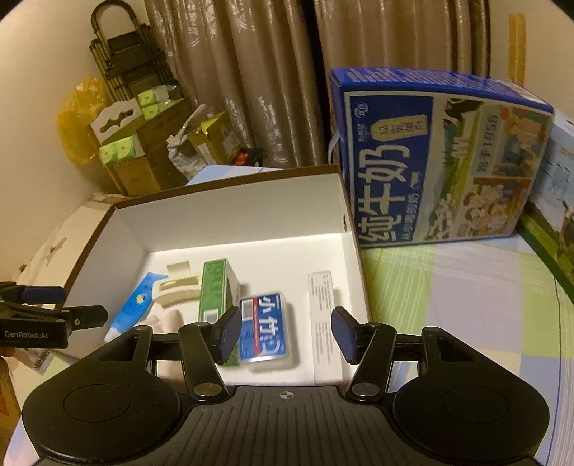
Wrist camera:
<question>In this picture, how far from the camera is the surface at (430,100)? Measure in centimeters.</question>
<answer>20.0 centimeters.</answer>
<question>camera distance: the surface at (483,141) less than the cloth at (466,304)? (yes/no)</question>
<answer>Yes.</answer>
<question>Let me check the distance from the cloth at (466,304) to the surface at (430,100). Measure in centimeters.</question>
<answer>24.0 centimeters.</answer>
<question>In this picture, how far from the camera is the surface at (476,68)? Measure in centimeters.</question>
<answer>70.5 centimeters.</answer>
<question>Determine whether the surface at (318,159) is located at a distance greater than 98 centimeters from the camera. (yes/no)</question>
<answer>Yes.</answer>
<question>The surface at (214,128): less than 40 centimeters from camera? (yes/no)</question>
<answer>No.</answer>
